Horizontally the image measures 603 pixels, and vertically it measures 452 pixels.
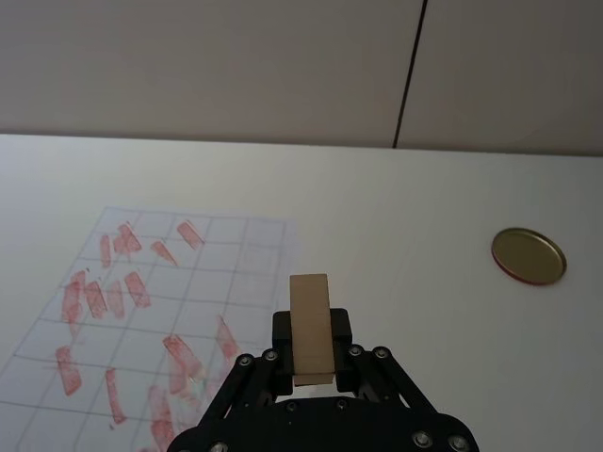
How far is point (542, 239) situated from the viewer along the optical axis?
36.2 cm

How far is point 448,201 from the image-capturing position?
15.76 inches

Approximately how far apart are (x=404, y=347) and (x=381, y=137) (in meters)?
0.280

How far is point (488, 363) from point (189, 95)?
1.383 ft

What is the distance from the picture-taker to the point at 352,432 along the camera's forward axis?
101 mm

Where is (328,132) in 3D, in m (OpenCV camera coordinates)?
(0.037, -0.121, 0.479)

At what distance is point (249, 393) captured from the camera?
13.0 centimetres

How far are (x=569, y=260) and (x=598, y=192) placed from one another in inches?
4.55

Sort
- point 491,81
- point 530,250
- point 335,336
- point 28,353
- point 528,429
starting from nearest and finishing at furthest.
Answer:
point 335,336
point 528,429
point 28,353
point 530,250
point 491,81

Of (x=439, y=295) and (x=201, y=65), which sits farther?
(x=201, y=65)

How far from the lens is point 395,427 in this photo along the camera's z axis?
0.336 feet

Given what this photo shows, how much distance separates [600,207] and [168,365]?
455 mm

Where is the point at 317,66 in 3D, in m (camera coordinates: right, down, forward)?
(0.020, -0.179, 0.415)

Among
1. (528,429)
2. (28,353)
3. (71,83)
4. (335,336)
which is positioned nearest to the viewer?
(335,336)

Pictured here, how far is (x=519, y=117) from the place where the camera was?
0.447 meters

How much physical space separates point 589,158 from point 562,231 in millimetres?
136

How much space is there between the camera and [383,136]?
1.566 ft

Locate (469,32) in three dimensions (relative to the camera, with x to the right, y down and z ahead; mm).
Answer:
(175, -199, 378)

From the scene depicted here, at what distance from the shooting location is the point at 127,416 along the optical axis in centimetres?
26.5

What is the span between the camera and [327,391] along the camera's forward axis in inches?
10.02

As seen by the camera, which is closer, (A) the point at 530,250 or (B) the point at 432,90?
(A) the point at 530,250

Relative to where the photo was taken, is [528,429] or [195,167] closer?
[528,429]

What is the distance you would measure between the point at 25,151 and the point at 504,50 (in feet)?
1.863
